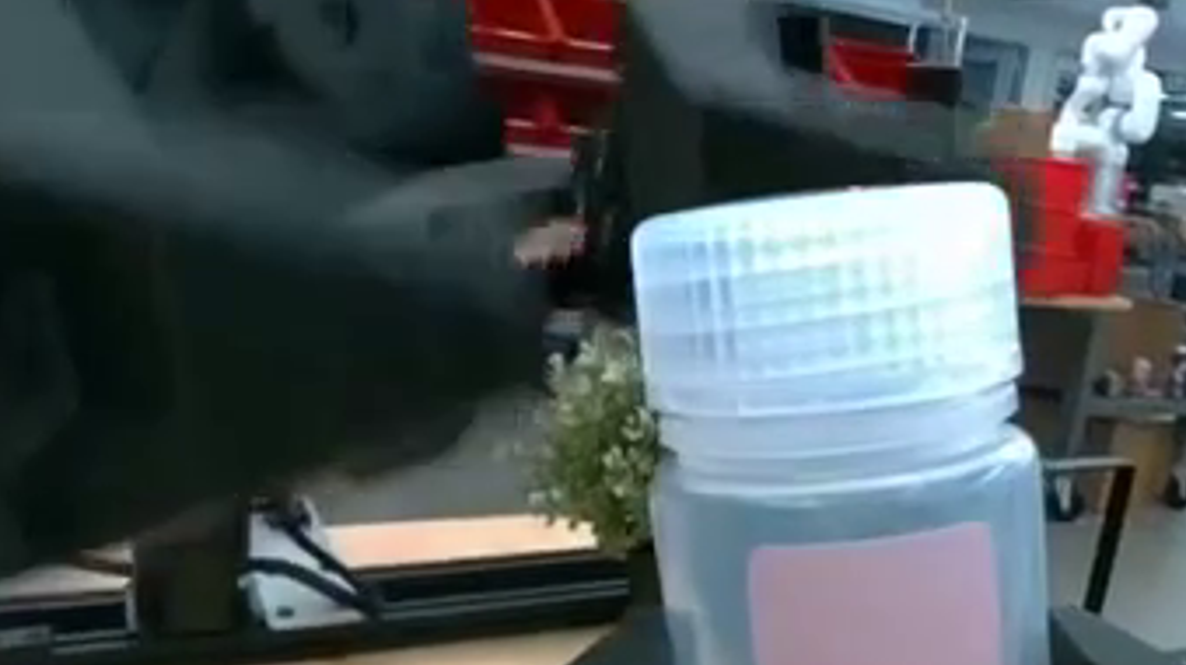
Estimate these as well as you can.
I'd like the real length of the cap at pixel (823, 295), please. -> 0.030 metres
